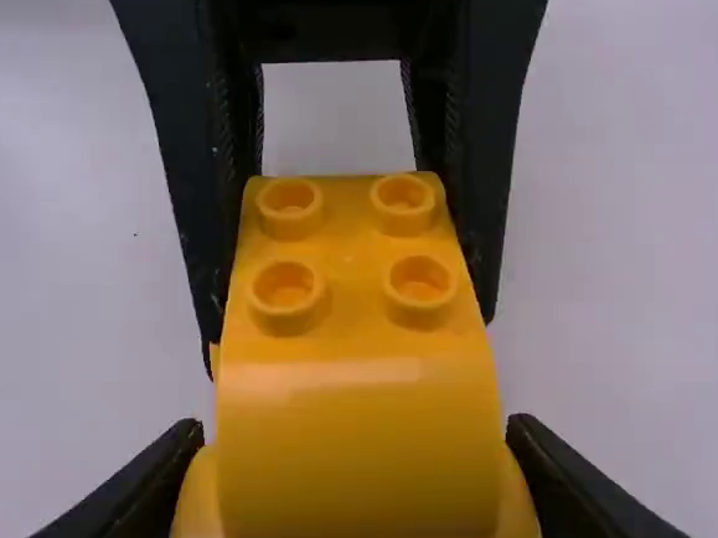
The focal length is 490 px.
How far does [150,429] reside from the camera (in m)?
0.113

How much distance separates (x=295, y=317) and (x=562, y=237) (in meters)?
0.124

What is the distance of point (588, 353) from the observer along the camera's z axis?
0.423 feet

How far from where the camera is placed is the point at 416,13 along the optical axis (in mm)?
103

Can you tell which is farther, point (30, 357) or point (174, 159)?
point (30, 357)

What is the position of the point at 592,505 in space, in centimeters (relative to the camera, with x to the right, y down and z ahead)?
(2.9, 3.0, 6.1)

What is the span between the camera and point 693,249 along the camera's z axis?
15.5 centimetres

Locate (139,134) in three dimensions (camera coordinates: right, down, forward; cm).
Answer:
(-8.6, -5.3, 19.0)

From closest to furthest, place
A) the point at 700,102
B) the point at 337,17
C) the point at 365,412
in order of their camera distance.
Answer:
the point at 365,412, the point at 337,17, the point at 700,102

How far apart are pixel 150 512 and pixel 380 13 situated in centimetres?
10.7

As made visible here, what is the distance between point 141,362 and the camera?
0.124 metres

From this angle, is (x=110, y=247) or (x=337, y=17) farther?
(x=110, y=247)

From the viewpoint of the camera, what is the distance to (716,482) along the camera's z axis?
0.353 ft

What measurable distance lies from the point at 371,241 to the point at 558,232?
11.0 cm

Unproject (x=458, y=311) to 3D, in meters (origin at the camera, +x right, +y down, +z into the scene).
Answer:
(0.012, 0.005, 0.061)

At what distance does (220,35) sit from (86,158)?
13.0 cm

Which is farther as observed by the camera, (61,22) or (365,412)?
(61,22)

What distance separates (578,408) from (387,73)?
0.553 feet

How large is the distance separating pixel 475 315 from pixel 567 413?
0.073 meters

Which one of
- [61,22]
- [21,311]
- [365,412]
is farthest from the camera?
[61,22]

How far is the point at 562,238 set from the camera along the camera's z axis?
0.157m

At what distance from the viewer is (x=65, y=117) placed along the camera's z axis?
0.646 ft

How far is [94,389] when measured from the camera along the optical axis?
119 millimetres
